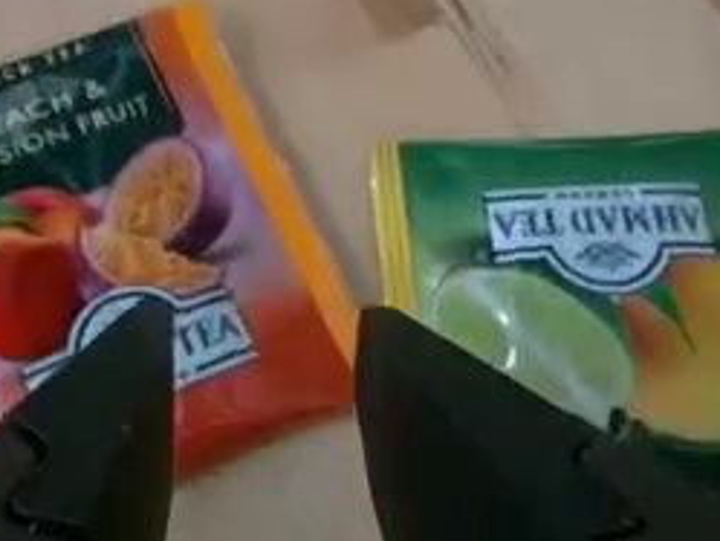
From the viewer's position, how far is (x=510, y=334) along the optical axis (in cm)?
14.0

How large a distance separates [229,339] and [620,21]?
90 millimetres

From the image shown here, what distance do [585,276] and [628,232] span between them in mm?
10

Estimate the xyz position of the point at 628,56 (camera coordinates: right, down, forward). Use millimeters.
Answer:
(45, -37, 167)

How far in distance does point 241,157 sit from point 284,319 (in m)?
0.028

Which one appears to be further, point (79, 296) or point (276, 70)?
point (276, 70)

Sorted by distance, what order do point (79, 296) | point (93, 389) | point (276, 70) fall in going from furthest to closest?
1. point (276, 70)
2. point (79, 296)
3. point (93, 389)

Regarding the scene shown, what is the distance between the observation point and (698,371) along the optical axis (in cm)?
14.0

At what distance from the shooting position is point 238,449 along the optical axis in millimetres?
134

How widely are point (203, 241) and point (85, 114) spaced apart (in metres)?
0.031

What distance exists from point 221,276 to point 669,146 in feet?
0.240

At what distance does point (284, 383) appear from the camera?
0.446 ft

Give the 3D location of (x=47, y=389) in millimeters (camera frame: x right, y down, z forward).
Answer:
(-27, 10, 78)

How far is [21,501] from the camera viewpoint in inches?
2.37

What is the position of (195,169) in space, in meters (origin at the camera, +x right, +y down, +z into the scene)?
(-0.026, -0.016, 0.147)

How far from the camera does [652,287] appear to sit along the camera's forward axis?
0.144 metres

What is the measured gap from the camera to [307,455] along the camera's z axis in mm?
135

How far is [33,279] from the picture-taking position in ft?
0.448

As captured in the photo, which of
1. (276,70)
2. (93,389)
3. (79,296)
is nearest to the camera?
(93,389)

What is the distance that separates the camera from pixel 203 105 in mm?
153

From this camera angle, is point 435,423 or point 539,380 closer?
point 435,423

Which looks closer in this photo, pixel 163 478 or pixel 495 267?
pixel 163 478

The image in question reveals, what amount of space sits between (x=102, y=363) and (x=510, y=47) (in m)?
0.106
